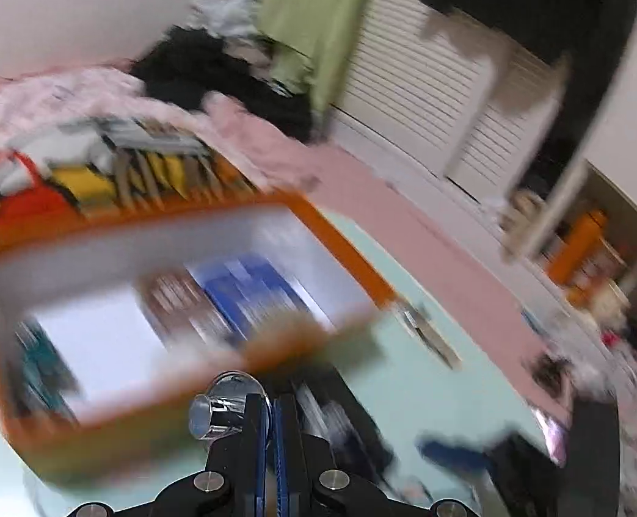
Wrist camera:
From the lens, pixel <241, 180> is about 0.374 meters away.
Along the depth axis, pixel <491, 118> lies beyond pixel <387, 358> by 0.595 meters.
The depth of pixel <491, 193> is 0.952 meters.
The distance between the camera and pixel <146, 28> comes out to 1.086 meters.
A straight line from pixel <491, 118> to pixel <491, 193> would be 0.208 meters long.
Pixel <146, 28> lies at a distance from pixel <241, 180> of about 1.181 meters.
